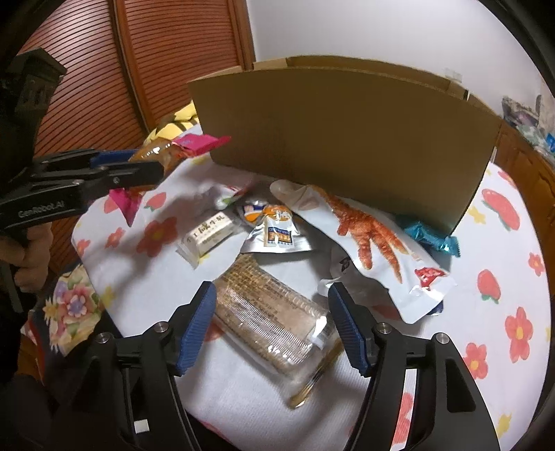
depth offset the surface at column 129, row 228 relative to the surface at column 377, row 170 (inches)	2.6
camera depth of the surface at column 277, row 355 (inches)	3.9
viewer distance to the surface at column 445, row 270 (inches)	5.2
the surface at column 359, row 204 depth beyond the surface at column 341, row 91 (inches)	2.7
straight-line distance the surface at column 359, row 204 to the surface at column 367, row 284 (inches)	3.7
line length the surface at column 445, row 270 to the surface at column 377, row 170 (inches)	4.1
